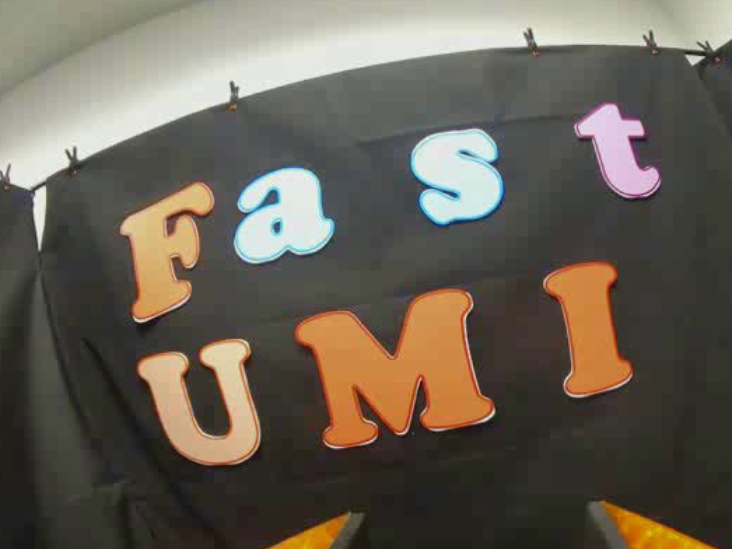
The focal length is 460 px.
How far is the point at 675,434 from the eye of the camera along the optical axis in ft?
2.566

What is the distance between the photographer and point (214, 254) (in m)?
1.059

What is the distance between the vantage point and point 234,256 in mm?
1047

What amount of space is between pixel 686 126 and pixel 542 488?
1.105 metres

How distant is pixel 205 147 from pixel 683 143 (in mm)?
1235

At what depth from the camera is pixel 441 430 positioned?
893 mm

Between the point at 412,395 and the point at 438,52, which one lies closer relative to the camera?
the point at 412,395

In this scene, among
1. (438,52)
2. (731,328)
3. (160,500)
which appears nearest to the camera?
(731,328)

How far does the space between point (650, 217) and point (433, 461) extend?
801mm

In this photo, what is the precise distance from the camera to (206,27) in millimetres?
1379

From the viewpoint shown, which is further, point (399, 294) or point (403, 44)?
point (403, 44)

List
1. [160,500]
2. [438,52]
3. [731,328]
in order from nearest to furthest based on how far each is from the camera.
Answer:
[731,328], [160,500], [438,52]

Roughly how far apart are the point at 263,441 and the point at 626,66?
1.446 meters

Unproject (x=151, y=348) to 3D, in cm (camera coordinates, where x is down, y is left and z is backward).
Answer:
(18.5, 54.5, -105.0)

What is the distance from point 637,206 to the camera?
2.993 feet

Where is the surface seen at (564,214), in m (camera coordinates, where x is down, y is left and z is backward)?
(-0.161, -0.426, -0.934)

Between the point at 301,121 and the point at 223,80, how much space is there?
0.426 m

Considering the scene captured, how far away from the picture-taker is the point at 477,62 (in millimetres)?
1071

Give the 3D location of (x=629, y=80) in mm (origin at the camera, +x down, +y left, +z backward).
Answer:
(-638, -658, -994)

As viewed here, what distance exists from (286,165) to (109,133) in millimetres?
802

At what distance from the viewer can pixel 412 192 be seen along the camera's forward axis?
39.78 inches

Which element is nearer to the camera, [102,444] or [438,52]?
[102,444]

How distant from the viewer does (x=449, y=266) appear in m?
0.951
